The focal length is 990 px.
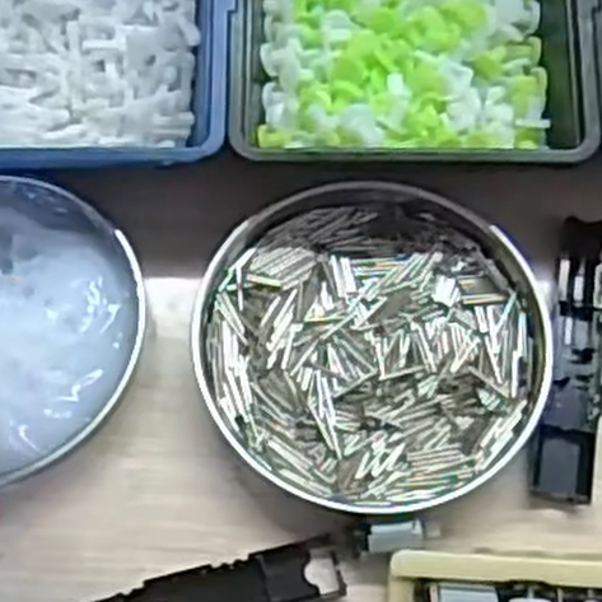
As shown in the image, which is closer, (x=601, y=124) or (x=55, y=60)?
(x=601, y=124)

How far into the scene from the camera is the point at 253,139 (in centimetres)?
40.2

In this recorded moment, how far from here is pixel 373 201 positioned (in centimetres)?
42.4

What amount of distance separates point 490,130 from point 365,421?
131 millimetres

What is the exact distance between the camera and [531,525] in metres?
0.387

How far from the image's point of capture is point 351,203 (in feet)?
1.389

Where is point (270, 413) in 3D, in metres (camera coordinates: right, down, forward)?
(-0.012, 0.044, 0.388)

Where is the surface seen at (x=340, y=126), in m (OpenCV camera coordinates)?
(0.016, -0.071, 0.399)

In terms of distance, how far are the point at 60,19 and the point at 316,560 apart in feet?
0.852

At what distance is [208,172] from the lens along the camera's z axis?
433 mm

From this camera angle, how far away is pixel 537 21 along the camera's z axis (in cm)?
43.0

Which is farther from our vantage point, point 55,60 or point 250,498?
point 55,60

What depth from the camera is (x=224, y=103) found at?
391 mm

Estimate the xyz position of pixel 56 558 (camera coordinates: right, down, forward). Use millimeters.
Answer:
(-92, 97, 373)

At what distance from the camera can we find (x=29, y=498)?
1.245ft

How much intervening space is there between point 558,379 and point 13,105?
0.257 m

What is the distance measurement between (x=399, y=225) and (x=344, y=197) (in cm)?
2.6

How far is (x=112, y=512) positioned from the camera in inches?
15.12

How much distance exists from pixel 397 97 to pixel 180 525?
0.193 metres

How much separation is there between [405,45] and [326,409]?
15.7 cm
